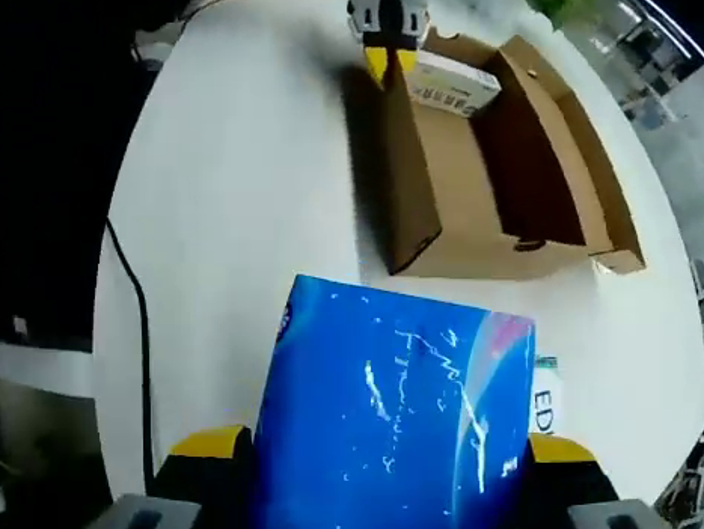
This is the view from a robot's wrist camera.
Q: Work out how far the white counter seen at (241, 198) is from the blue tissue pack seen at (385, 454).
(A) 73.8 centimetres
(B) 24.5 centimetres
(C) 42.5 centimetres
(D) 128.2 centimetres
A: B
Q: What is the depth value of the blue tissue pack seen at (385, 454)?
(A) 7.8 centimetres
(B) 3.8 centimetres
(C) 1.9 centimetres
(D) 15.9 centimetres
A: A
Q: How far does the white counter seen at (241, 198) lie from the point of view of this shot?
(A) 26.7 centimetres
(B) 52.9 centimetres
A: A
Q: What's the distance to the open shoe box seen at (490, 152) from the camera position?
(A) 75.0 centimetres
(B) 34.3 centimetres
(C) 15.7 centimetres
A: B
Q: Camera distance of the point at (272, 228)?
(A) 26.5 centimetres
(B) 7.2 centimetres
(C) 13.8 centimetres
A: A
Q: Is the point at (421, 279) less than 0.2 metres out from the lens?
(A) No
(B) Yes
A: A
